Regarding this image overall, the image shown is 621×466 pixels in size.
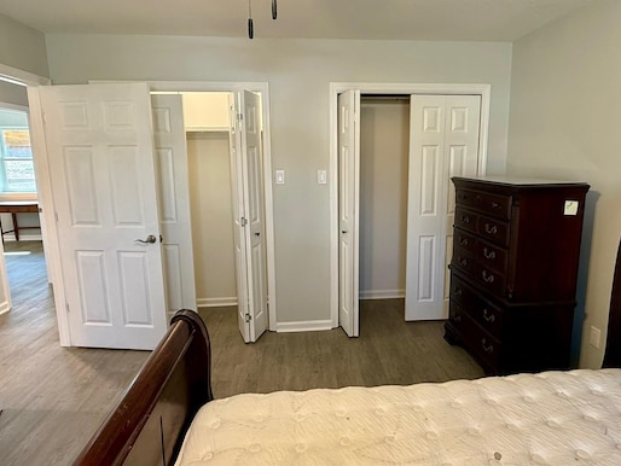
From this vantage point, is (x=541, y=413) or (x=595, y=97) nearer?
(x=541, y=413)

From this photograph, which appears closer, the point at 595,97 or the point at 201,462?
the point at 201,462

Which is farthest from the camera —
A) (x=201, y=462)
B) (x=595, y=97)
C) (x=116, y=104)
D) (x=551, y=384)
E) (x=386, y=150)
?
(x=386, y=150)

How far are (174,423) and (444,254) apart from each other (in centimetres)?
273

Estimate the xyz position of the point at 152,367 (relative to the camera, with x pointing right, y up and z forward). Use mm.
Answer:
(-465, -399, 1178)

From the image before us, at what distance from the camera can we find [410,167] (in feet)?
10.6

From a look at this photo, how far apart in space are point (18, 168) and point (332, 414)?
839cm

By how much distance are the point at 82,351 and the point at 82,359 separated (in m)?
0.13

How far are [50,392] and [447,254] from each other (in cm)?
319

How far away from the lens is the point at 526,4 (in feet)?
7.25

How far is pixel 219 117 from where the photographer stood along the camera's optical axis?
3.65 metres

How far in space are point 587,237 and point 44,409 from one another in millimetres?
3572

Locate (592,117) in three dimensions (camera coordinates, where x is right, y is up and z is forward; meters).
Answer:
(1.73, 0.71, 2.16)

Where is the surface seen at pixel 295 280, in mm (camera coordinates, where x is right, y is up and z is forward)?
(-124, -416, 3365)

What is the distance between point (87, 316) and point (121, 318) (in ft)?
0.91

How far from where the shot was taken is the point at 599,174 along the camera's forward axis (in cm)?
214

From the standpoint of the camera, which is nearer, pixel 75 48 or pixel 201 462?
pixel 201 462

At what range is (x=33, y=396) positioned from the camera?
2641 mm

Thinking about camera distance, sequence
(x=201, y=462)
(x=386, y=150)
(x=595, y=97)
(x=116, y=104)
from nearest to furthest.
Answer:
(x=201, y=462) → (x=595, y=97) → (x=116, y=104) → (x=386, y=150)

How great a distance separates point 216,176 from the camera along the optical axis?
12.5 feet

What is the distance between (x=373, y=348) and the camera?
3089mm

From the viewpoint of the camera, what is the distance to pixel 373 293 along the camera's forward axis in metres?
4.19

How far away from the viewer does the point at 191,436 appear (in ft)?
4.16
